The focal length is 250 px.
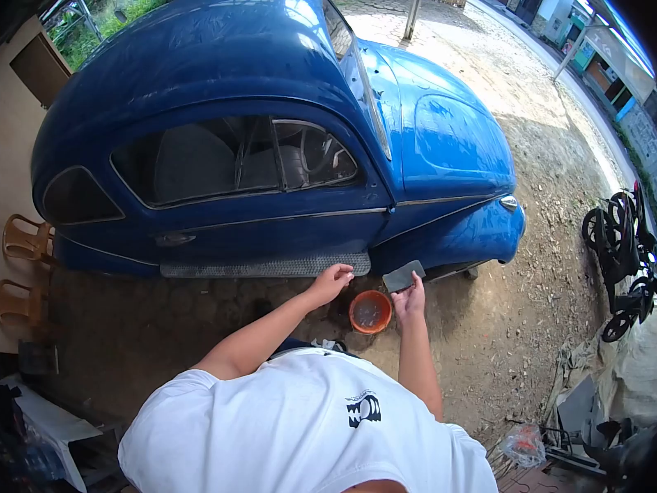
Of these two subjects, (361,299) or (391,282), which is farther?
(361,299)

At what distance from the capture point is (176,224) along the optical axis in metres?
0.809

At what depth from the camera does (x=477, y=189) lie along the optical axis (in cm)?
95.3

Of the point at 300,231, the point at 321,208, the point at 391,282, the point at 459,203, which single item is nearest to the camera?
the point at 391,282

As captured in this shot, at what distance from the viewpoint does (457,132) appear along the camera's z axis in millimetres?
905

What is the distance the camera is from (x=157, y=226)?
2.566 ft

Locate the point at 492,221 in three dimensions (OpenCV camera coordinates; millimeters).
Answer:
(770, -122, 1001)

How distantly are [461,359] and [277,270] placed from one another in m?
1.374

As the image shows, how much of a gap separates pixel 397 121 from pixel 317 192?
0.425m

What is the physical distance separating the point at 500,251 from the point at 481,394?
1103 millimetres

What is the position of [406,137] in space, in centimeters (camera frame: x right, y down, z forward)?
(29.0, -40.5, 84.1)

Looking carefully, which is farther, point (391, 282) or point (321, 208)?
point (321, 208)

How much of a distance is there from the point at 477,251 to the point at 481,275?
29.13 inches

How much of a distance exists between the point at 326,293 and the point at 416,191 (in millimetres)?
545

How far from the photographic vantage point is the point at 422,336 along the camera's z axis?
21.04 inches

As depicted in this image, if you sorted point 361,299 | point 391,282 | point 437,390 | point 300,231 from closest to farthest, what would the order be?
point 437,390, point 391,282, point 300,231, point 361,299

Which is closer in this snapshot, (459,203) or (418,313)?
(418,313)

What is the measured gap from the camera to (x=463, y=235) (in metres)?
1.022

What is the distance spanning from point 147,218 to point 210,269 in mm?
643

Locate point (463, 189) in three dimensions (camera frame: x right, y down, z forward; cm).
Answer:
(56.6, -24.0, 92.9)

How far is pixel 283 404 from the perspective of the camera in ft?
0.692

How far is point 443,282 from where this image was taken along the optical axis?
159.3 cm

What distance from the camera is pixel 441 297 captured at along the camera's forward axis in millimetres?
1573
